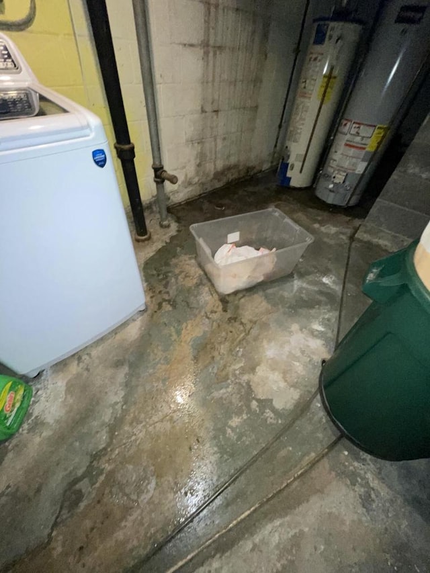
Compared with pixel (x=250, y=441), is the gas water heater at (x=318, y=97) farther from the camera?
Yes
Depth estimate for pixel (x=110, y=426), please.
Around 3.7 ft
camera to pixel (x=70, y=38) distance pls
Around 4.4 ft
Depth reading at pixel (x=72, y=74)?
Around 4.6 ft
